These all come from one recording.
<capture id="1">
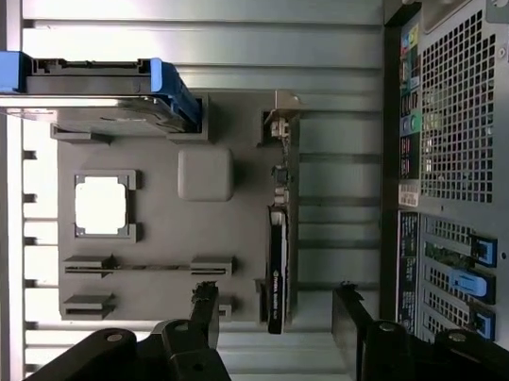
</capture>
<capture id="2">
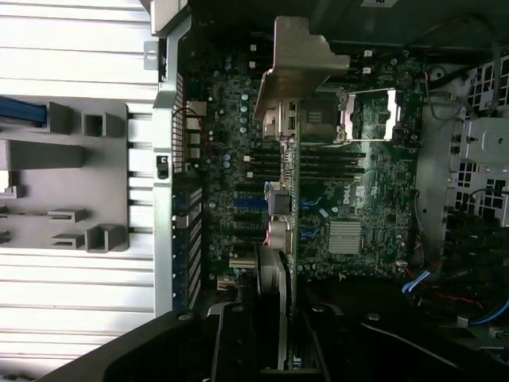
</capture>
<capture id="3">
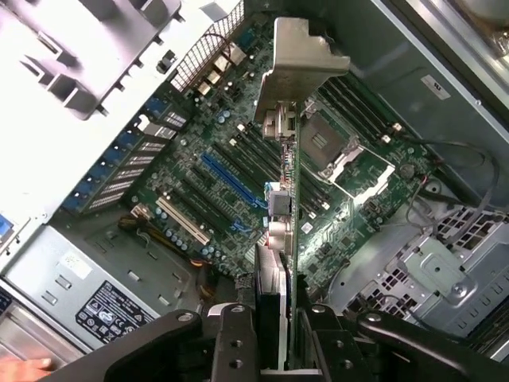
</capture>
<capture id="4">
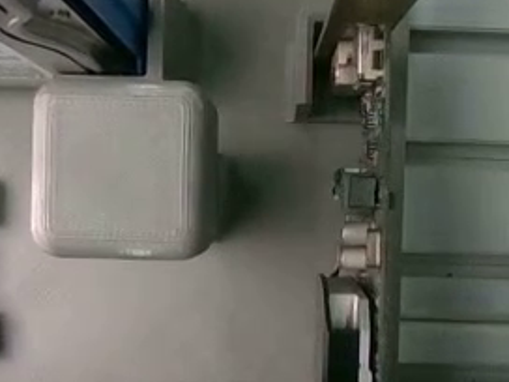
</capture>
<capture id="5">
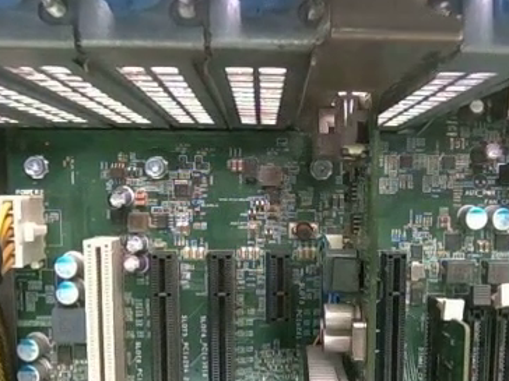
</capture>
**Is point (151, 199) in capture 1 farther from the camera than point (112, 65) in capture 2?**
no

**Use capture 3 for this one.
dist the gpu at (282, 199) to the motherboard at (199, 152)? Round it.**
29 cm

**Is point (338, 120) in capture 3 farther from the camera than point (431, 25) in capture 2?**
yes

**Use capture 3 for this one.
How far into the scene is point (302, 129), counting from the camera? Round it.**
41 cm

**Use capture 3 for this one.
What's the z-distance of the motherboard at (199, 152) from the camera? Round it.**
41 cm

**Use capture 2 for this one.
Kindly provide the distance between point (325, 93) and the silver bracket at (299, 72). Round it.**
33 cm

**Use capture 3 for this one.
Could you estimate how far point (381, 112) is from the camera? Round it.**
41 cm

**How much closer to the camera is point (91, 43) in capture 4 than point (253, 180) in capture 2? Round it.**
22 cm

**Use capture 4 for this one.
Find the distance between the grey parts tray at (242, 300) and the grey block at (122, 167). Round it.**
15 cm

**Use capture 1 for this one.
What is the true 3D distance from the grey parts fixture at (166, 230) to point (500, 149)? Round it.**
26 cm

